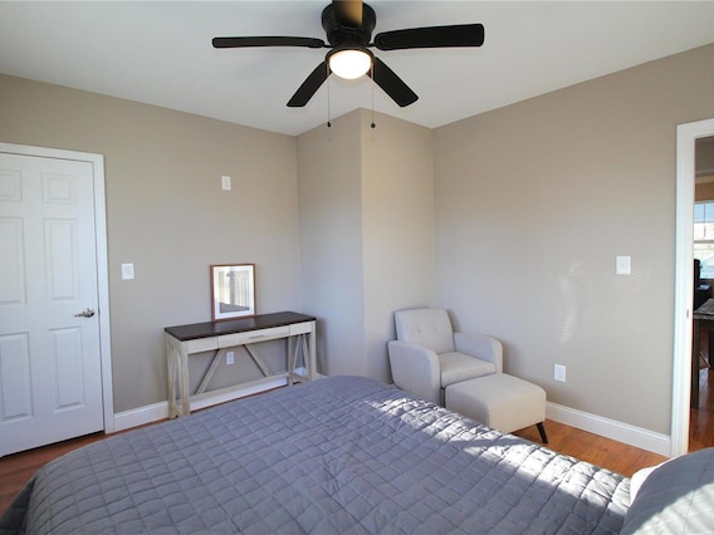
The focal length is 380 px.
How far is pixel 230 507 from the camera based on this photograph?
1.13m

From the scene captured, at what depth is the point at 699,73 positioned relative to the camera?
2.27 m

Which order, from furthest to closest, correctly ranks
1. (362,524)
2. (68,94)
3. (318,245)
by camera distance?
(318,245)
(68,94)
(362,524)

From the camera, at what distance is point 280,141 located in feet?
12.6

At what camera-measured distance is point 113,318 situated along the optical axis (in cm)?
293

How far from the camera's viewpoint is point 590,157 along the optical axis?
2.73 metres

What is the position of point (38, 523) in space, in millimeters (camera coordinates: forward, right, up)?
(1126, -934, -750)

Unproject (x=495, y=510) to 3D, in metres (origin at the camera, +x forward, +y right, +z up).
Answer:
(1.09, 0.40, -0.70)

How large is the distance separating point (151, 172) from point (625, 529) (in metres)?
3.45

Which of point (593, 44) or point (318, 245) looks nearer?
point (593, 44)

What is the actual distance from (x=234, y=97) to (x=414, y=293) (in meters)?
2.27

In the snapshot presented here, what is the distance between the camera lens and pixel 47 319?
269cm

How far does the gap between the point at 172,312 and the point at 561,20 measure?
11.0ft

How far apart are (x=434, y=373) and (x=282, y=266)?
1895mm

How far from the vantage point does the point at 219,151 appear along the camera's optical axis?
3432 mm

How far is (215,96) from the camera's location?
291 centimetres

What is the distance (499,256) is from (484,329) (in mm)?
679

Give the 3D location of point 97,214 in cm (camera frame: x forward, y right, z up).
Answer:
(284, -192, 40)

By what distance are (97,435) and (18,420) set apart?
19.8 inches

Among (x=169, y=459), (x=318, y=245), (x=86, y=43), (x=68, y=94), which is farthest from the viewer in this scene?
(x=318, y=245)

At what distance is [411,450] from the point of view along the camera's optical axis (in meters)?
1.44

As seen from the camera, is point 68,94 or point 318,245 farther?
point 318,245
